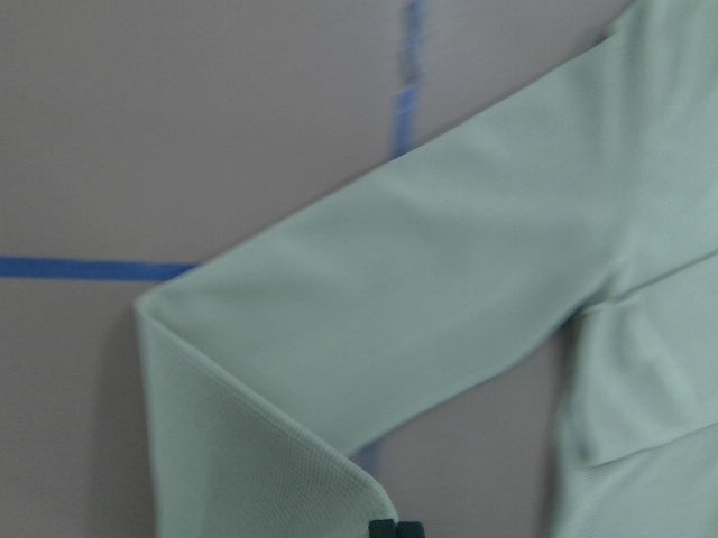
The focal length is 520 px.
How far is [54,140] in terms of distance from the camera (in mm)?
250

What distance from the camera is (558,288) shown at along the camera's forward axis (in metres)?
0.37

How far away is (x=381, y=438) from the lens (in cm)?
31.7

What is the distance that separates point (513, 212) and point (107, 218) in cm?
24.8

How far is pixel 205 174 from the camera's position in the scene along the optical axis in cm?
27.7

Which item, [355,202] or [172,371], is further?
[355,202]

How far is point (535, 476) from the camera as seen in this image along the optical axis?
0.36m

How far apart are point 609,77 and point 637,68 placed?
0.100 ft

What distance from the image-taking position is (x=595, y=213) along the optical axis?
38.2 cm

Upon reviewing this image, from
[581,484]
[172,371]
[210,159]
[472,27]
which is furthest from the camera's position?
[581,484]

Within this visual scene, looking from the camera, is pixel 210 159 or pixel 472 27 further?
pixel 472 27

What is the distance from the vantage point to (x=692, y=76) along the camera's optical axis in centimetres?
42.0

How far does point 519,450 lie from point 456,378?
0.08m

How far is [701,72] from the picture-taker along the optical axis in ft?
1.39

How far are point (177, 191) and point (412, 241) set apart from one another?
13.8cm

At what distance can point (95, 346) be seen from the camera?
25.8cm

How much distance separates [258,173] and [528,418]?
244mm

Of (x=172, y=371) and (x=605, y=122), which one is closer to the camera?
(x=172, y=371)

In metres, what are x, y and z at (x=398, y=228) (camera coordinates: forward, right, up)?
(0.317, 0.024, 0.027)

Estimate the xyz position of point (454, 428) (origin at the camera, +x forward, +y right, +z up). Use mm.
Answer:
(338, 62, -101)

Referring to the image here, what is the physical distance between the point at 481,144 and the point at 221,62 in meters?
0.17

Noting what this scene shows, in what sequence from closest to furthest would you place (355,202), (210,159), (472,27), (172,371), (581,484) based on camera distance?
(172,371) → (210,159) → (355,202) → (472,27) → (581,484)

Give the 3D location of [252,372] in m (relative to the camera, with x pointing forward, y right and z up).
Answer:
(0.286, -0.058, -0.055)
